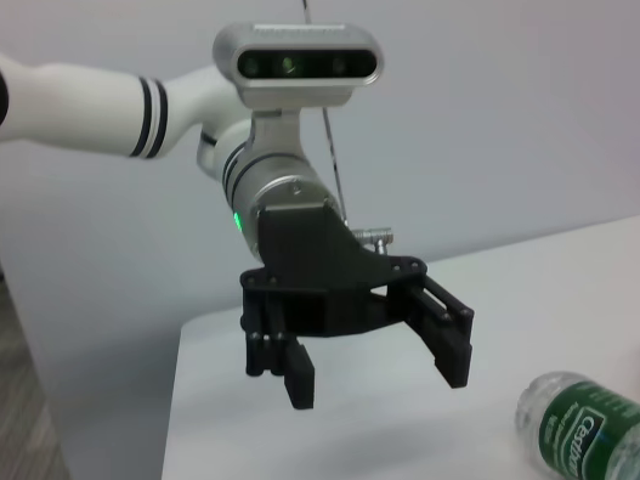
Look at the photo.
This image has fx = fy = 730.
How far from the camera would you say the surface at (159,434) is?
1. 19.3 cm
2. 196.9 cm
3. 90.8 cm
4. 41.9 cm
3.
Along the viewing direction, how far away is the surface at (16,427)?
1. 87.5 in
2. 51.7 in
1.
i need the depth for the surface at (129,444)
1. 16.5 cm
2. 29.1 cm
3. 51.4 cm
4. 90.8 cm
4.
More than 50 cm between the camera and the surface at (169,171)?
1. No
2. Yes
2.
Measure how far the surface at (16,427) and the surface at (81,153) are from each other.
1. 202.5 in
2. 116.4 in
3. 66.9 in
3.
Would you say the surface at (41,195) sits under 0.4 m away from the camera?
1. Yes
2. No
2.
